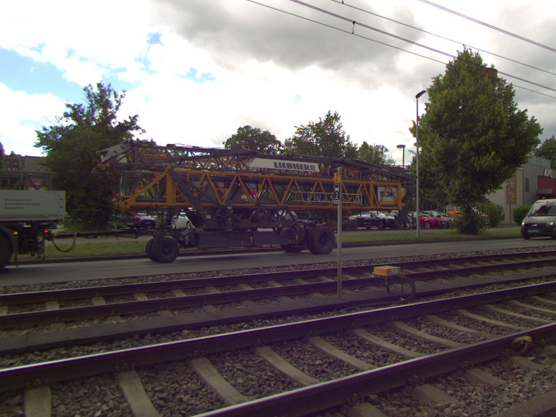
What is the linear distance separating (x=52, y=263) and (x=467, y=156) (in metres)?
22.4

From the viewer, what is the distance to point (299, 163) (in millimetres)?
15850

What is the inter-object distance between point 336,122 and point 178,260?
19.8 m

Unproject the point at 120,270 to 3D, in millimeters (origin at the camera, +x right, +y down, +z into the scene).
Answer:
(-3772, 1414, 9841)

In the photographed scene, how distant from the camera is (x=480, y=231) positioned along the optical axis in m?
26.5

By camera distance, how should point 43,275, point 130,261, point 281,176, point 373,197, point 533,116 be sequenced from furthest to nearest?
point 533,116 > point 373,197 > point 281,176 > point 130,261 > point 43,275

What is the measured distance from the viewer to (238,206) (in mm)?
13921

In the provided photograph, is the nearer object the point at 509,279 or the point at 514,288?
the point at 514,288

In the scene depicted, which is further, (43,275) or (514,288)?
(43,275)

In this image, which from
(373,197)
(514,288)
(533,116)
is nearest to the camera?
(514,288)

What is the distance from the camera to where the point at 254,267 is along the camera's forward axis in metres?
9.24

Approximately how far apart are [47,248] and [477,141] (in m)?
23.3

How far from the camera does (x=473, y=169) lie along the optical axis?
85.5ft

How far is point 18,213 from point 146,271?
3654 mm

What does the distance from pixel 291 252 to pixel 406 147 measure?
57.9ft

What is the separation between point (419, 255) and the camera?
12.0 metres

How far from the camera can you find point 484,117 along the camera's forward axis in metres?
24.1

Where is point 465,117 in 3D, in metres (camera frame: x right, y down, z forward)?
(11.97, -5.62, 25.82)

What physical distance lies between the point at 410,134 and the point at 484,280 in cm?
2284

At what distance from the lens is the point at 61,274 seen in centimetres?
986

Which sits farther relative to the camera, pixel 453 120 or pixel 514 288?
pixel 453 120

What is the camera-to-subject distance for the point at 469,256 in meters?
12.0

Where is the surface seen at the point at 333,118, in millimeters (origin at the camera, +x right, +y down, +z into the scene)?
(4019, -6235, 29155)
